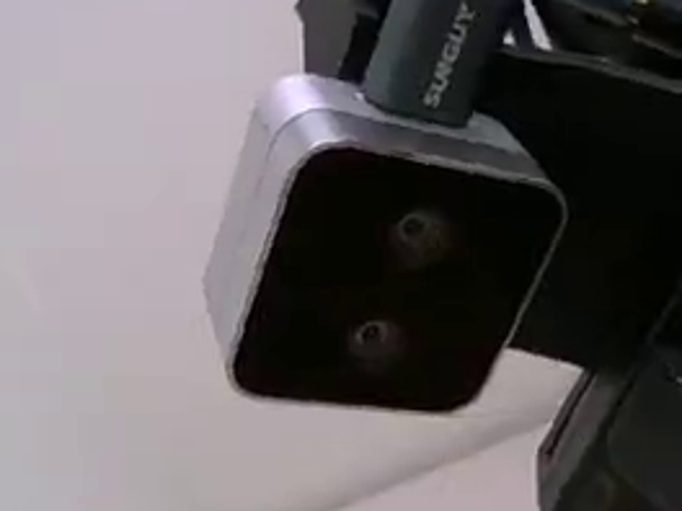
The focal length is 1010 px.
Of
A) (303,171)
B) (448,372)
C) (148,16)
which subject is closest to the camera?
(303,171)

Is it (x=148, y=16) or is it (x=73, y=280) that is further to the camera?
(x=73, y=280)

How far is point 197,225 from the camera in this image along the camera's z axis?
0.910m

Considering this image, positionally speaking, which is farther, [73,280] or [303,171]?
[73,280]

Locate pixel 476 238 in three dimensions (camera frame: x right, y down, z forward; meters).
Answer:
(0.019, -0.002, 0.140)

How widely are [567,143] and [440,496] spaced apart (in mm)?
812

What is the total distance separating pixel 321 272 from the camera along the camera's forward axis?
137 millimetres

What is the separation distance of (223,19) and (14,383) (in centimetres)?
34.3

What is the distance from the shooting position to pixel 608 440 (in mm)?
147

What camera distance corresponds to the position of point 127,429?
96.9cm

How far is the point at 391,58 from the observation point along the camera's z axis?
0.136 m

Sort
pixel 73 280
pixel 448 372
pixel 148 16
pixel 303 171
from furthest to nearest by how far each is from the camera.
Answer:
pixel 73 280 > pixel 148 16 > pixel 448 372 > pixel 303 171

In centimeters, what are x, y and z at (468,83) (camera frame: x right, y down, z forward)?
(1.8, -2.3, 13.9)

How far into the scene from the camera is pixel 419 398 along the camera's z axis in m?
0.152

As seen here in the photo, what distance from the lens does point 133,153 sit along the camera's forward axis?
88.9cm

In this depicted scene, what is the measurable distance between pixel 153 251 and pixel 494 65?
790mm

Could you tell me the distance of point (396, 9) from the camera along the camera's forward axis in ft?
0.444

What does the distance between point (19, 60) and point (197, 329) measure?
0.898 ft

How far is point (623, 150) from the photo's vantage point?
156 mm

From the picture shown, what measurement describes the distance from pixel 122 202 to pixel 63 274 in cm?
8.7

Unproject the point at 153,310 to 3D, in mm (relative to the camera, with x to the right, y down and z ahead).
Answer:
(-169, 52, 933)

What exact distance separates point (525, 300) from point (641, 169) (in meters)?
0.030

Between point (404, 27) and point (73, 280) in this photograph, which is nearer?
point (404, 27)
